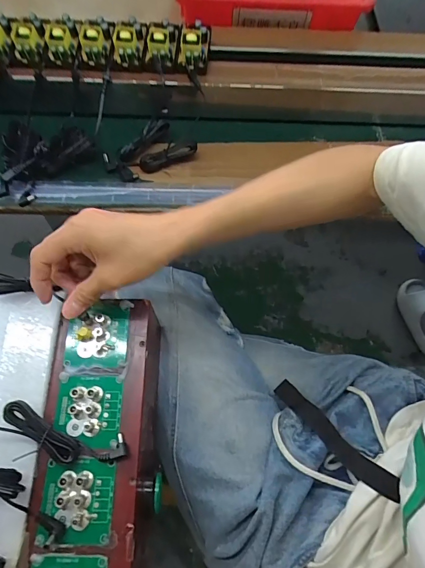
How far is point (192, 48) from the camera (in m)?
0.496
